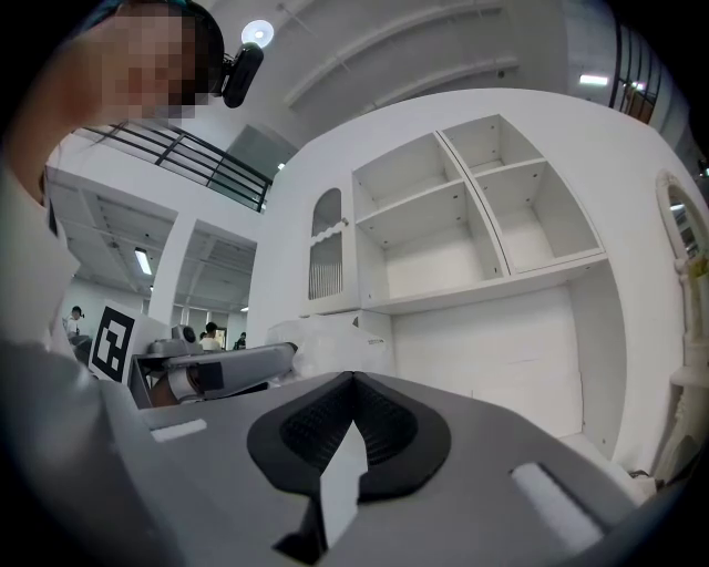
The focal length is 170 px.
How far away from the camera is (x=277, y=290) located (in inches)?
52.62

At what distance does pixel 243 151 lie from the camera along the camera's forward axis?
2506mm

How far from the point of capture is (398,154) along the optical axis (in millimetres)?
622

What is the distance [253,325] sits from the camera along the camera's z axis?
59.16 inches

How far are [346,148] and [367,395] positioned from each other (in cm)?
179.5

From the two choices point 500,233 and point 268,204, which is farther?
point 268,204

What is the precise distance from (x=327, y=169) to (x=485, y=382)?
5.988 feet

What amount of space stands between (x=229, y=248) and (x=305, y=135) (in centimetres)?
282.1

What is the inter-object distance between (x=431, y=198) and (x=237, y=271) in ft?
11.551

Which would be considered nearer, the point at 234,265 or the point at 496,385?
the point at 496,385

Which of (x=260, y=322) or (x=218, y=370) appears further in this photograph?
(x=260, y=322)

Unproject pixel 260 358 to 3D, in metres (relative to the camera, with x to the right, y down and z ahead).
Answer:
(-0.072, 0.057, 0.112)

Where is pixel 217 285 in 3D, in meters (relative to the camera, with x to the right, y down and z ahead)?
(-3.398, 0.034, 3.462)

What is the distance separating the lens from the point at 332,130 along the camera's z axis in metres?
1.668

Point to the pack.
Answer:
(321, 331)

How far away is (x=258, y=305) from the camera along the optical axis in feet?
4.953

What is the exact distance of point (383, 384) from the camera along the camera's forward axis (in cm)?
9.3

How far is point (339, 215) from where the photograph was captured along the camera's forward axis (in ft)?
2.199
